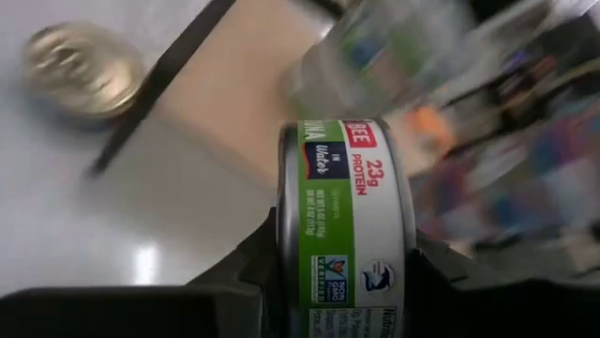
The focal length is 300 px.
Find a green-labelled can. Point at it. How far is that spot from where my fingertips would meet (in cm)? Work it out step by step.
Where the fingertips would meet: pixel (334, 223), depth ≈ 10.9 cm
Green-labelled can: pixel (347, 230), depth ≈ 7.3 cm
Forward = object depth - fingertip depth = 7.3 - 10.9 = -3.6 cm
Right of the fingertips ≈ 0.0 cm
Down from the fingertips ≈ -0.4 cm
Distance = sqrt(forward^2 + right^2 + down^2) = sqrt((-3.6)^2 + 0.0^2 + (-0.4)^2) = 3.6 cm
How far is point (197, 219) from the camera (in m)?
0.321
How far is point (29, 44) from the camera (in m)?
0.228
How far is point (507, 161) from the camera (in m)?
0.252
